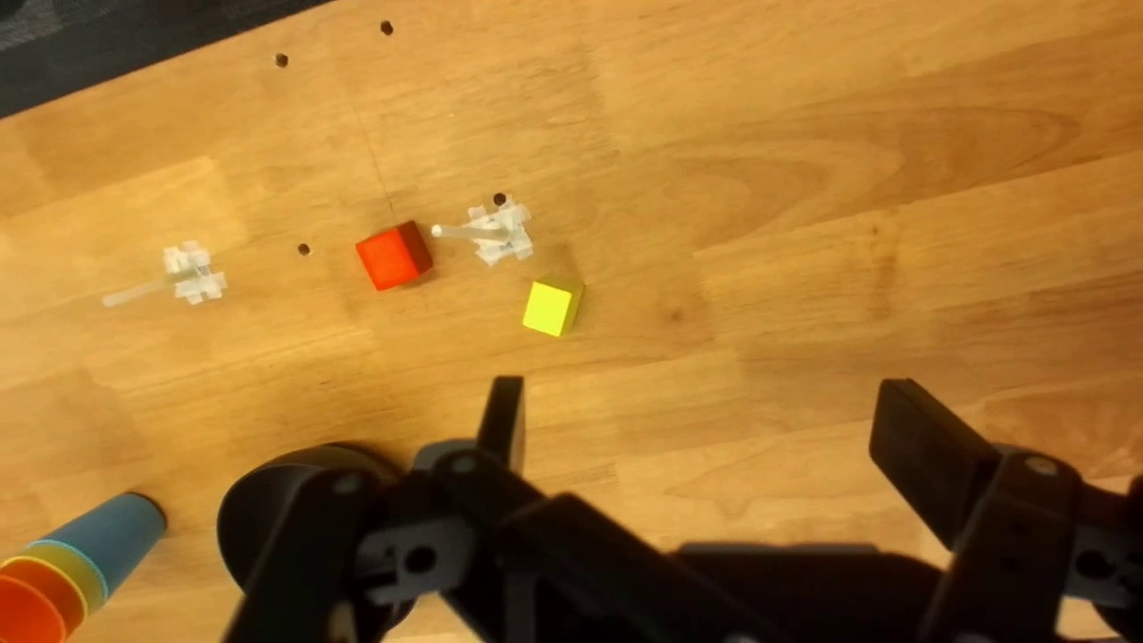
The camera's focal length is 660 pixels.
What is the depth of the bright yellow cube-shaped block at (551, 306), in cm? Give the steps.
Actual span ≈ 4.0 cm
Opposite edges: (544, 333), (560, 278)
Apparent span = sqrt((560 - 544)^2 + (333 - 278)^2) = 57 px
Depth = focal length * actual span / apparent span = 660 * 4.0 / 57 = 46.3 cm
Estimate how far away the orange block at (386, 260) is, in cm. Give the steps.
Actual span ≈ 4.5 cm
Opposite edges: (366, 269), (424, 244)
Apparent span = sqrt((424 - 366)^2 + (269 - 244)^2) = 63 px
Depth = focal length * actual span / apparent span = 660 * 4.5 / 63 = 47.1 cm
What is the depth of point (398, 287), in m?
0.50
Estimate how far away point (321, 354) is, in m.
0.53
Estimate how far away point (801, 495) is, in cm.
50.8
